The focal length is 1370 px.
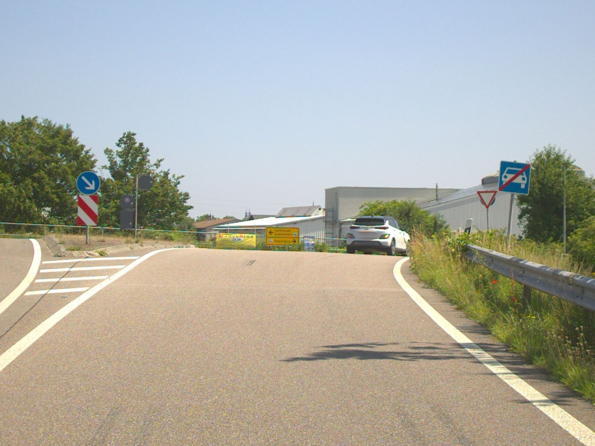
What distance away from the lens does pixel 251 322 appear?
1586 cm

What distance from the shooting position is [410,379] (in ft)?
36.9

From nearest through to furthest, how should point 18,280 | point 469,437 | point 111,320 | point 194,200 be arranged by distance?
point 469,437 → point 111,320 → point 18,280 → point 194,200

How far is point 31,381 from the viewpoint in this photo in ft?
35.6

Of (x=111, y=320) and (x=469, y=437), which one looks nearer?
(x=469, y=437)

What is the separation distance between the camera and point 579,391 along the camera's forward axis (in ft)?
34.9

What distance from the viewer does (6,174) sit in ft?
241

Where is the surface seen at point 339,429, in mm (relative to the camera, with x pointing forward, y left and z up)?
(8798, -270, -1317)

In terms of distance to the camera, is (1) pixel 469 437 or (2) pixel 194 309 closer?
(1) pixel 469 437

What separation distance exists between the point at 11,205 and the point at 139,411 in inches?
2748

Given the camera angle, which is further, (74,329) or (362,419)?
(74,329)

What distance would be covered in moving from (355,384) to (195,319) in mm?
5517

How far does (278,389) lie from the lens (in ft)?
34.7

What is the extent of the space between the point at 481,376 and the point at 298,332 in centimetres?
374

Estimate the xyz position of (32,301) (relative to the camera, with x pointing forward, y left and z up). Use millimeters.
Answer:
(18446, 3585, -1059)

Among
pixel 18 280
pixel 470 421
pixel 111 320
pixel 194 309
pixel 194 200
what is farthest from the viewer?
pixel 194 200

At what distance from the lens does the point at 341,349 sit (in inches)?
522

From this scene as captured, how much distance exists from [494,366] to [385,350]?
145 cm

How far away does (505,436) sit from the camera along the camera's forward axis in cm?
861

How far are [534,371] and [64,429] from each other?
446 centimetres

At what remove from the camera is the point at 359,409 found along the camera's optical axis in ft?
31.9

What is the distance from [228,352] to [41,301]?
6.17m

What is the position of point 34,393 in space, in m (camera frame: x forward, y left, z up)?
(10.30, 1.99, -1.28)
